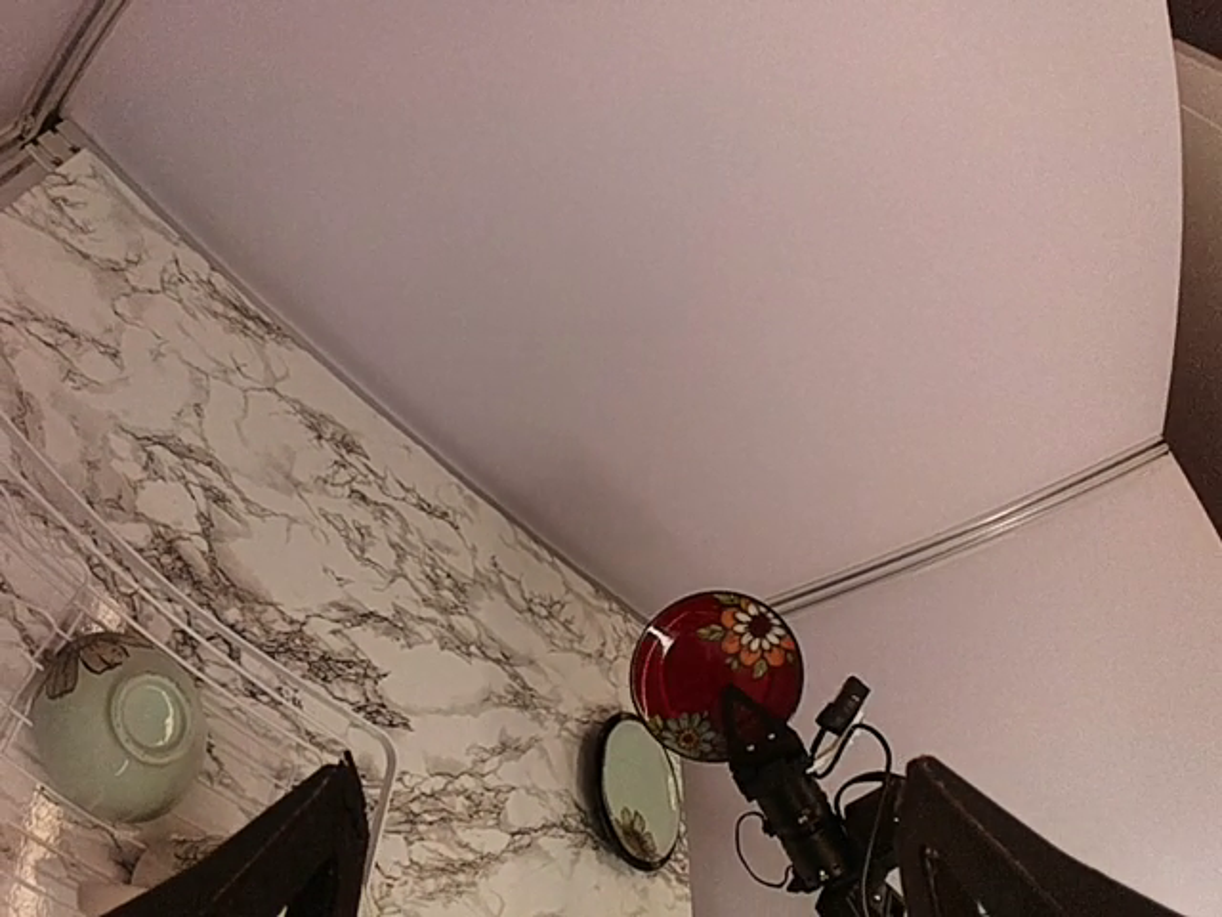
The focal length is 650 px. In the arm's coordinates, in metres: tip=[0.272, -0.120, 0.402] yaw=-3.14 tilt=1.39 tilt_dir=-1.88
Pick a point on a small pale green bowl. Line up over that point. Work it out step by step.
Small pale green bowl: at (117, 711)
Going straight down, the gripper lands at: (56, 814)
Error right in the picture ≈ -0.003 m
Error up in the picture ≈ 0.062 m
Picture right, in the arm's axes = (cos(yaw), sin(yaw)) = (cos(-3.14), sin(-3.14)) = (-1.000, -0.002)
Picture up, in the arm's axes = (-sin(yaw), cos(yaw)) = (0.002, -1.000)
Move = error right × picture right + error up × picture up = -0.003 × (-1.000, -0.002) + 0.062 × (0.002, -1.000) = (0.003, -0.062) m
Goal = tip + move = (0.272, -0.120) + (0.003, -0.062) = (0.275, -0.182) m
Length of the move = √(0.003² + (-0.062)²) = 0.062 m
Already lined up (within 0.02 m)? 0.062 ≥ 0.02, so no
